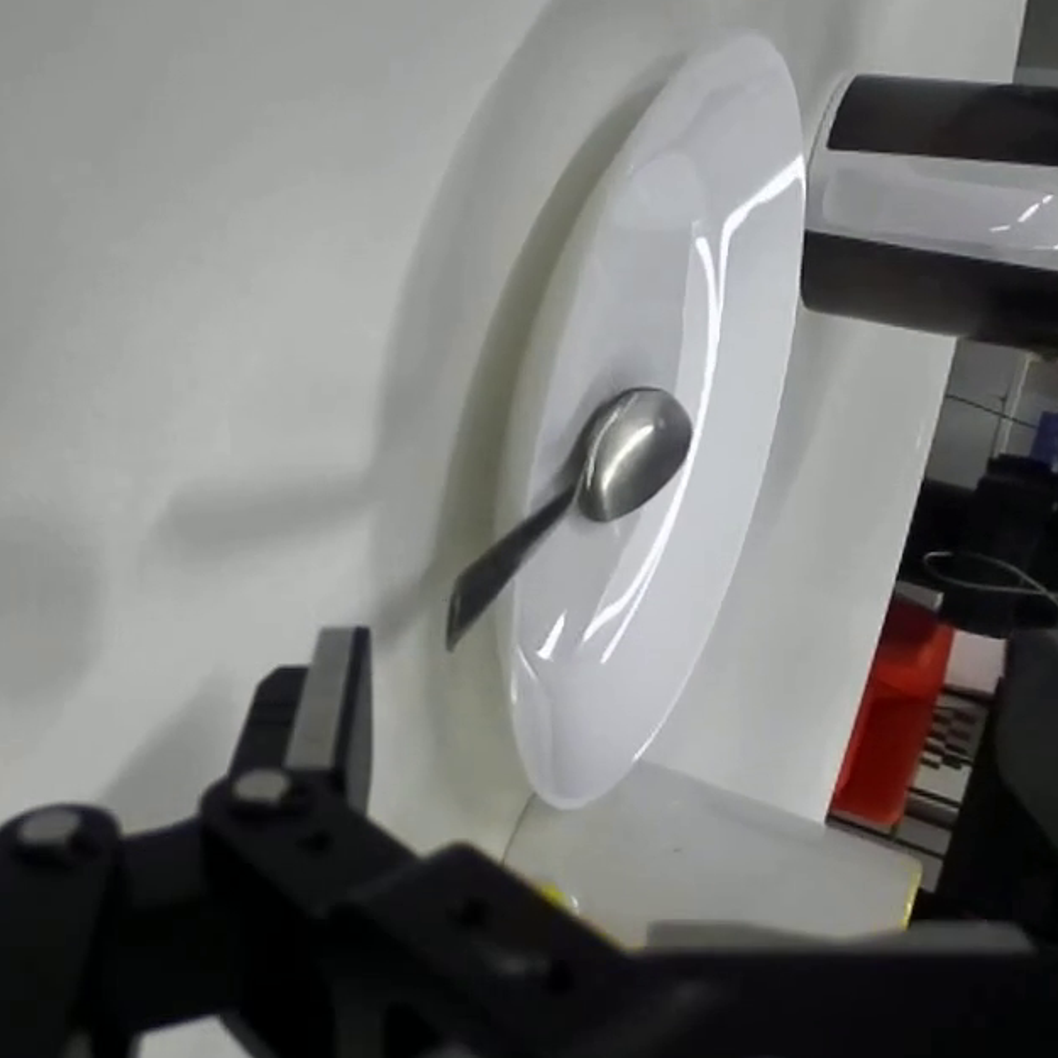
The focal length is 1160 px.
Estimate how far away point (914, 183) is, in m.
0.376
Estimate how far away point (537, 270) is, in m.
0.229
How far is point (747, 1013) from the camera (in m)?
0.081
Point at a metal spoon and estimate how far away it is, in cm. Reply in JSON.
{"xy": [632, 444], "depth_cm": 27.2}
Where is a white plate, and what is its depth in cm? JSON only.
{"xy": [677, 283], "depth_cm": 29.4}
